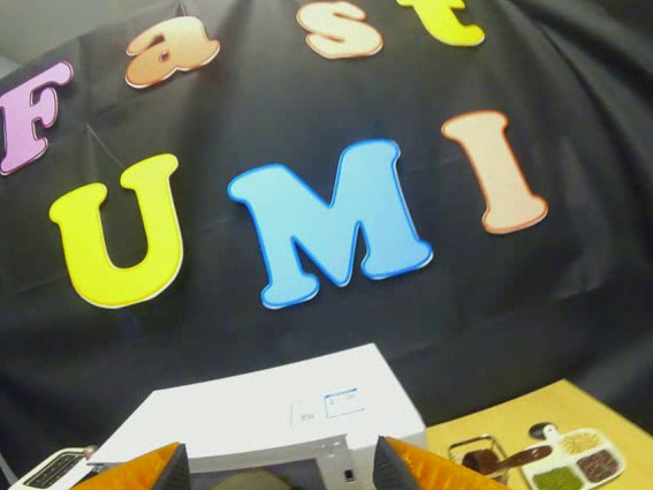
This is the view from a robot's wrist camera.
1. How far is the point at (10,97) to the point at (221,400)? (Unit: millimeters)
1057 mm or so.
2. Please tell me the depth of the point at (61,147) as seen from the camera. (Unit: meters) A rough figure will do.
0.68 m or so.
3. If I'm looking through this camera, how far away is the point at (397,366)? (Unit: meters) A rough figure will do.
It's about 0.70 m away.
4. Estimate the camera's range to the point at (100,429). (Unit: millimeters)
617 mm, roughly.
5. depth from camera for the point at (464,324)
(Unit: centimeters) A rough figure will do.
72 cm.
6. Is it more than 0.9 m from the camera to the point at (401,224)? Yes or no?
no
